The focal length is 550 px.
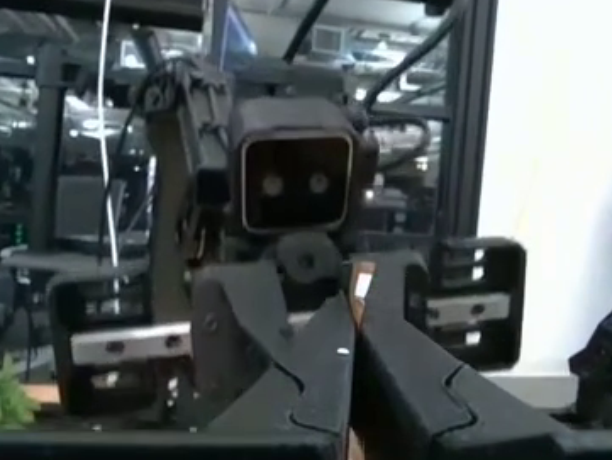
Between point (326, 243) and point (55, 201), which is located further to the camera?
point (55, 201)

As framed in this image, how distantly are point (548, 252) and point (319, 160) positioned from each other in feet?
9.958

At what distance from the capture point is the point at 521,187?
2951 mm

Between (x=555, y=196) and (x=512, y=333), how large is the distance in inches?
118.11

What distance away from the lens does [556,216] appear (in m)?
2.958

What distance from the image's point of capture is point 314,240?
0.753 feet

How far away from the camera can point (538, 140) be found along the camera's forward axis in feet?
9.601

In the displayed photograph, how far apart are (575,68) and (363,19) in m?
1.255

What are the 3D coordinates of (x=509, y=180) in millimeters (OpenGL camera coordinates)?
(1094, 265, -2950)

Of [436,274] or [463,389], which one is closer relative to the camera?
[463,389]

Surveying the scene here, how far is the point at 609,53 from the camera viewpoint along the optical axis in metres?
2.851

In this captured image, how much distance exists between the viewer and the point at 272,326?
0.180 metres

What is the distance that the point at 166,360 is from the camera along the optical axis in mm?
205

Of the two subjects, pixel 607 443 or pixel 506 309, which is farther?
pixel 506 309

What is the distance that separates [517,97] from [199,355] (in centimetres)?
303.4

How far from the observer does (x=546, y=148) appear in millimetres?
2933

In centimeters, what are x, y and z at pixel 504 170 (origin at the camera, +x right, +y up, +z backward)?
(106.6, 31.9, -294.7)
